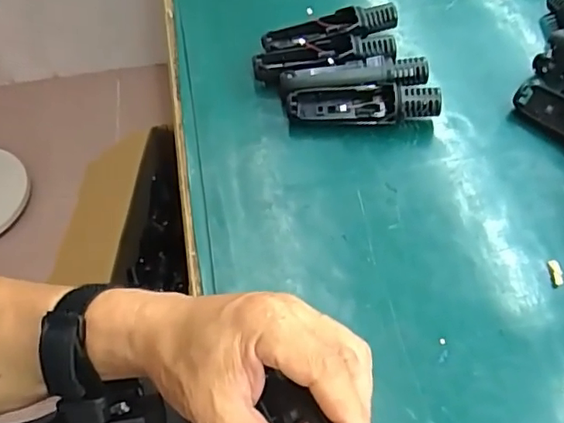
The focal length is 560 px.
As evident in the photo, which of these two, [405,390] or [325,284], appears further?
[325,284]

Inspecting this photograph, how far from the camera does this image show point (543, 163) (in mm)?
437

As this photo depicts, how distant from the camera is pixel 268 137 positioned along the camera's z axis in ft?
1.509

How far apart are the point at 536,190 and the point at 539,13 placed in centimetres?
21.7

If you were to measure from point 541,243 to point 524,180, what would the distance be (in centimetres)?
5.7

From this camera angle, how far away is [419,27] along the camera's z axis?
53.6 cm

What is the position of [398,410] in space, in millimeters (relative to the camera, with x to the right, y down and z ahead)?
(69, 118, 331)

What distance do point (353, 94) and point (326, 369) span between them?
0.862 ft

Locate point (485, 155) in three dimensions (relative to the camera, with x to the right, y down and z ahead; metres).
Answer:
(0.161, -0.045, 0.438)

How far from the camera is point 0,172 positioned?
1.386 metres

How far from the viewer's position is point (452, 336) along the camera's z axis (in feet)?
1.166

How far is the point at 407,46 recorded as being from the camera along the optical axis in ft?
1.696

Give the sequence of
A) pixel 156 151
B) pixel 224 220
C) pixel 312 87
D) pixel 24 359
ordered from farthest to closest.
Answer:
pixel 156 151 > pixel 312 87 > pixel 224 220 > pixel 24 359

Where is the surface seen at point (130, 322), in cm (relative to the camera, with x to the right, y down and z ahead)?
(-8.1, 6.0, 30.7)

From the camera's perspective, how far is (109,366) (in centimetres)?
32.0

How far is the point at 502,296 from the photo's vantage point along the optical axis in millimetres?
369

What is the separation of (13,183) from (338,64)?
115.6cm

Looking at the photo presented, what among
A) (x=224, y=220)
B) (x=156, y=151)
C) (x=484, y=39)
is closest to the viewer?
(x=224, y=220)

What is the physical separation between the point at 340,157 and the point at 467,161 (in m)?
0.100

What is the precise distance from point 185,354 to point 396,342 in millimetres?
140

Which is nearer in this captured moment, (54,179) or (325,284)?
(325,284)

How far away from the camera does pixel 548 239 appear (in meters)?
0.394

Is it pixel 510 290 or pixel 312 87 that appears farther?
pixel 312 87
